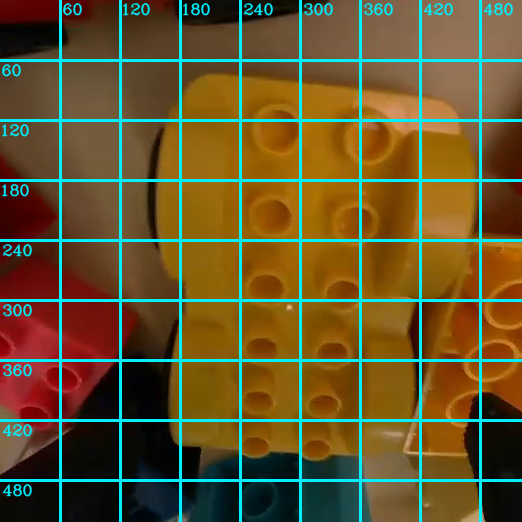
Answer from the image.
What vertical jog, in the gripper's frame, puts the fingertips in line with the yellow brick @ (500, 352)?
up: 0.010 m

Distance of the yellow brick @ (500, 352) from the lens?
0.100 m

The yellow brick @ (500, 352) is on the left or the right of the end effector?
right

